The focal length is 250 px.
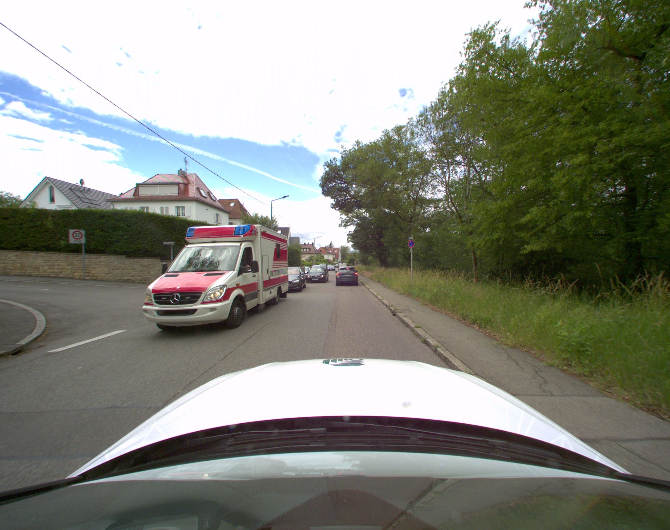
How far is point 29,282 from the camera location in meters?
14.7

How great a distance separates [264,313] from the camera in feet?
26.2

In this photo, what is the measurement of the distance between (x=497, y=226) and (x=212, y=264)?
1017 cm

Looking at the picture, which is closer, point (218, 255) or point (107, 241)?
point (218, 255)

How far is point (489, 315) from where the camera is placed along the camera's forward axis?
18.1ft

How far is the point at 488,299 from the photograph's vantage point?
644 centimetres

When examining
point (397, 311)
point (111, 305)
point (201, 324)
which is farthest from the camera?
point (111, 305)

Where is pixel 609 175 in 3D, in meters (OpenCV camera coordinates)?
(6.80, -2.20, 6.33)

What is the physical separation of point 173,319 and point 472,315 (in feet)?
22.3

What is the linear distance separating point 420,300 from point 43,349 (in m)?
10.5

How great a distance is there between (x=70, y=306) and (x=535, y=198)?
17.5 m

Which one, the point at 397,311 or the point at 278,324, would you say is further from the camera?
the point at 397,311

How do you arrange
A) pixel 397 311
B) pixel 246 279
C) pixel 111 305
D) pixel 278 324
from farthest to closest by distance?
pixel 111 305, pixel 397 311, pixel 246 279, pixel 278 324

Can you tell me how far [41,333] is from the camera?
593 cm

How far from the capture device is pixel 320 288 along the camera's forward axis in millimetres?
16749

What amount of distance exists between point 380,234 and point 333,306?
84.4 feet

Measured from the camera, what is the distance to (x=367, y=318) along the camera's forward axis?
7.19 metres

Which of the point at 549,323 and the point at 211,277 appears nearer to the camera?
the point at 549,323

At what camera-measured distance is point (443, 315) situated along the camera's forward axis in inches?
277

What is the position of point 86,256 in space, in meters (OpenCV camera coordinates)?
(-16.18, -0.48, 16.05)

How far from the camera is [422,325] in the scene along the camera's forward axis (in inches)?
230

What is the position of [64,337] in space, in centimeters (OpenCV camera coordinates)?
(-657, 173, 599)

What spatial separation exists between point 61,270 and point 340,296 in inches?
720
